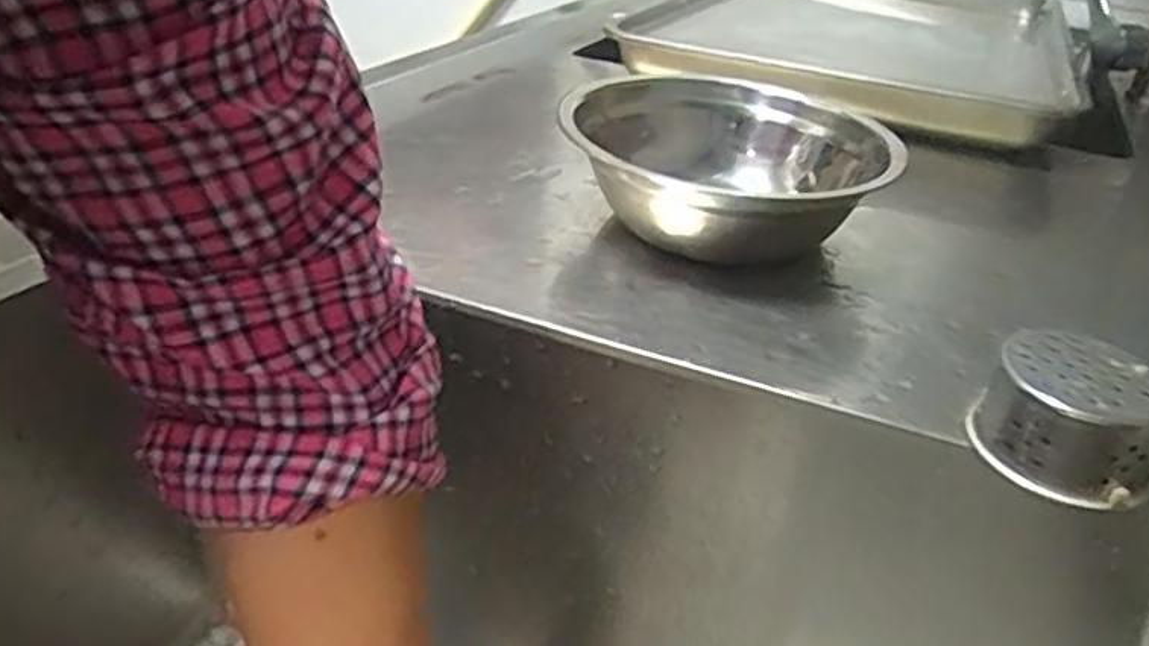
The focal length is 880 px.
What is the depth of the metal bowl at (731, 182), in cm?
51.2
